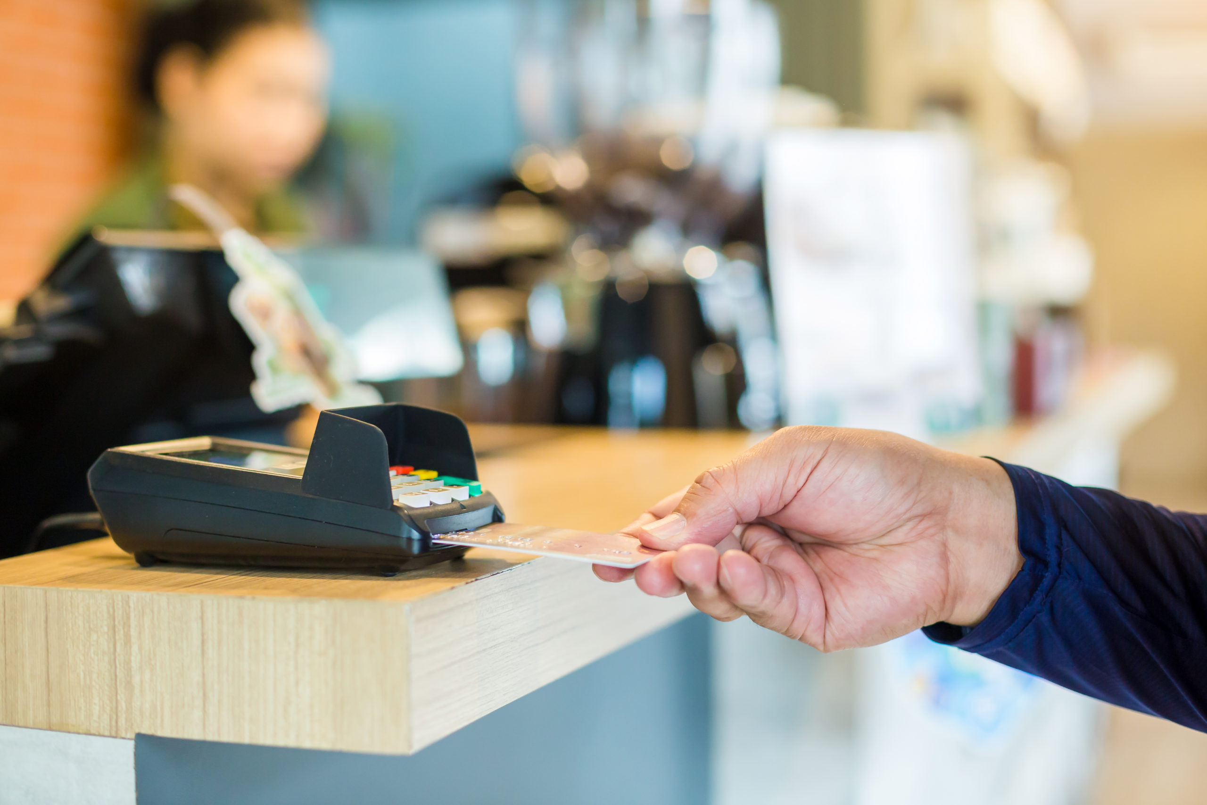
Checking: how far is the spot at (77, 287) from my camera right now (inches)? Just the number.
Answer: 29.2
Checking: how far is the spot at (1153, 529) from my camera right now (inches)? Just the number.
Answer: 27.7
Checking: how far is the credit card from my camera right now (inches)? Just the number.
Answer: 21.4
